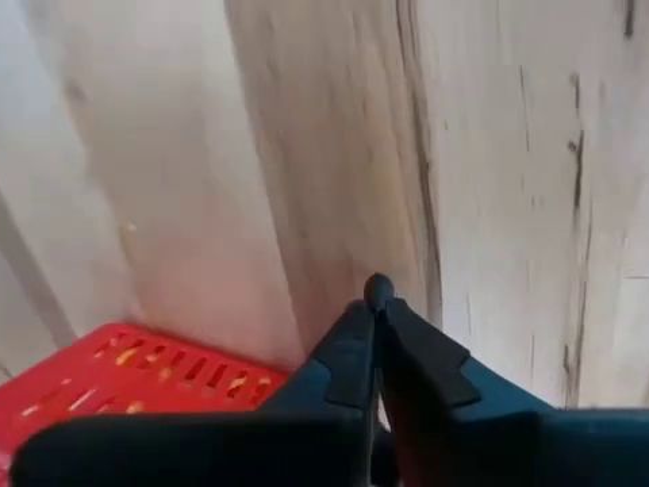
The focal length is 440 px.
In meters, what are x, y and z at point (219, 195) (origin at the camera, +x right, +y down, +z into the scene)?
(-0.028, -0.013, 0.120)

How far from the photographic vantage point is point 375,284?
119 mm

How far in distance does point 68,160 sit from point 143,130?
28mm

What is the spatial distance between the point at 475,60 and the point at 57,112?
106mm

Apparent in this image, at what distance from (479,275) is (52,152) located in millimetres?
123

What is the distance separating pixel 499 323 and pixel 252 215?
7.4 centimetres

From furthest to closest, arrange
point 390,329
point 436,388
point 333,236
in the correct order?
point 333,236 > point 390,329 > point 436,388

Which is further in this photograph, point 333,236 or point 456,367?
point 333,236

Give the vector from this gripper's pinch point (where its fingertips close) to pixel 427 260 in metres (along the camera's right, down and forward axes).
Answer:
(0.013, -0.014, 0.006)

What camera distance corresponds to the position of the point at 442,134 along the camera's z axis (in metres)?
0.098

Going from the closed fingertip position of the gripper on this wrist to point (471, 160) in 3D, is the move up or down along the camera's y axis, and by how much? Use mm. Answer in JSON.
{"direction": "up", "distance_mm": 38}

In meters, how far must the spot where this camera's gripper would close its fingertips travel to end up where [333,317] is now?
0.026

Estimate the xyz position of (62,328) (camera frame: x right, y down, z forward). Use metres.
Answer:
(-0.096, 0.031, 0.163)

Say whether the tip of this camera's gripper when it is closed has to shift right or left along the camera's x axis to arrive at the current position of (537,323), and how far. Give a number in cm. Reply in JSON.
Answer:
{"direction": "right", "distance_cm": 4.3}

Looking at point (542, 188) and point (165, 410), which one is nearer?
point (542, 188)

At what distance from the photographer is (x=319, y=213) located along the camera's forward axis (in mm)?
115

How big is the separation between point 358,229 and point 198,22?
61 mm

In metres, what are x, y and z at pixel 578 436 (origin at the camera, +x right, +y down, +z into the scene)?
(0.020, 0.015, 0.034)

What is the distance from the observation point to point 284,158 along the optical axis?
11.0 cm

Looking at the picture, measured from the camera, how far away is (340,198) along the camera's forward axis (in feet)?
0.367

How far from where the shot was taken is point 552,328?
11.6 centimetres

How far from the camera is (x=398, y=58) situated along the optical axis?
9.3 centimetres

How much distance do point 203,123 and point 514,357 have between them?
4.17 inches

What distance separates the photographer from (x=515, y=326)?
11.8 cm

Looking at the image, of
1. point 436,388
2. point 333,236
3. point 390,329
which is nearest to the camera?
point 436,388

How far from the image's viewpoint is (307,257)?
123 millimetres

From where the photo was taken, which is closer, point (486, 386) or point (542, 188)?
point (486, 386)
